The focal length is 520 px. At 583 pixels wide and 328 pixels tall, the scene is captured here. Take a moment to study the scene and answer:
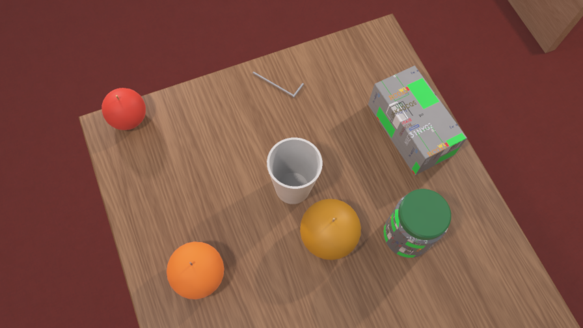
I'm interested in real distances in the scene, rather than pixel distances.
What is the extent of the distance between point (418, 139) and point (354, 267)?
19.8 cm

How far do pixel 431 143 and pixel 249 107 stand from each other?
28.1 cm

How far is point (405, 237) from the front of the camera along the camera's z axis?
655 mm

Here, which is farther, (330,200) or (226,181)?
(226,181)

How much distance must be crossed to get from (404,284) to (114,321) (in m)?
1.141

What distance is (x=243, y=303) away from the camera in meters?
0.699

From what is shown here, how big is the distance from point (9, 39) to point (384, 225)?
5.886ft

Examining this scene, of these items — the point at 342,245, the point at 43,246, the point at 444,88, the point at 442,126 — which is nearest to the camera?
the point at 342,245

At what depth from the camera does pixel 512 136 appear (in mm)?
1851

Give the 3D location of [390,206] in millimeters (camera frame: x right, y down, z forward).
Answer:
(144, 62, 758)

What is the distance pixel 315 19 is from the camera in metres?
2.029

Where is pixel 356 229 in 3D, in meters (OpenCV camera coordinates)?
(0.084, 0.085, 0.678)

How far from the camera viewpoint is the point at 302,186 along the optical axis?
66.7cm

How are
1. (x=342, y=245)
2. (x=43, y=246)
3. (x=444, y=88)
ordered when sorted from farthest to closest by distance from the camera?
(x=444, y=88)
(x=43, y=246)
(x=342, y=245)

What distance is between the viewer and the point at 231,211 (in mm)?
749

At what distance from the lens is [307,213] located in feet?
2.268

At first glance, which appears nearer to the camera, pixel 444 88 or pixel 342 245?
pixel 342 245

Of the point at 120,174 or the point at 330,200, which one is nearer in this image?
the point at 330,200

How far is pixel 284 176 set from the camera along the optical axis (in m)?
0.768

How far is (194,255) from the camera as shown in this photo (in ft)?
2.152

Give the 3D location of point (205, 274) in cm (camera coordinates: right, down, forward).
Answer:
(-10.7, 13.8, 65.0)

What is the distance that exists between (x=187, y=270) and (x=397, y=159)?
34.9 centimetres

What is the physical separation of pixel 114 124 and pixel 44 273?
107.9 centimetres
